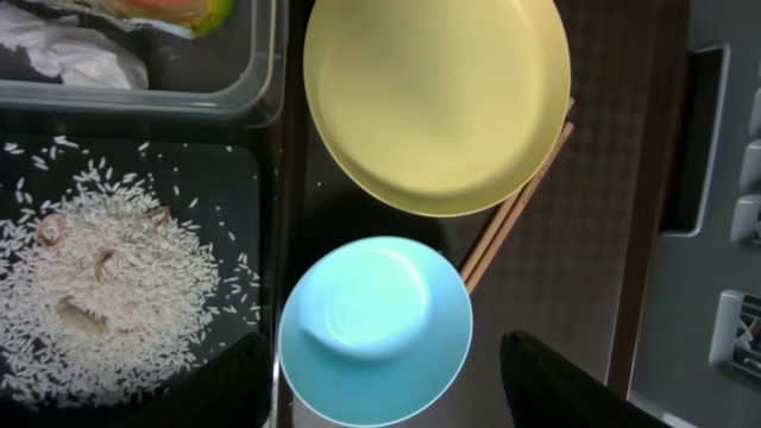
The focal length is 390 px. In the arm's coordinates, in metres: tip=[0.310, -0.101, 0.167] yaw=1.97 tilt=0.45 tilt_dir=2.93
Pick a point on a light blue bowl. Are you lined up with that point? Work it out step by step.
Light blue bowl: at (376, 333)
Spot straight below the gripper: (314, 240)
Error right in the image ≈ 0.044 m
Error up in the image ≈ -0.068 m
Image right, in the arm's axes = (cos(yaw), sin(yaw)) = (cos(1.97), sin(1.97)) = (-0.389, 0.921)
Image up, in the arm's axes = (-sin(yaw), cos(yaw)) = (-0.921, -0.389)
Move = error right × image right + error up × image up = 0.044 × (-0.389, 0.921) + (-0.068) × (-0.921, -0.389) = (0.046, 0.067) m
New position = tip + move = (0.310, -0.101) + (0.046, 0.067) = (0.356, -0.034) m
Distance to move = √(0.046² + 0.067²) = 0.081 m
Lined up (within 0.02 m)? 0.081 ≥ 0.02, so no
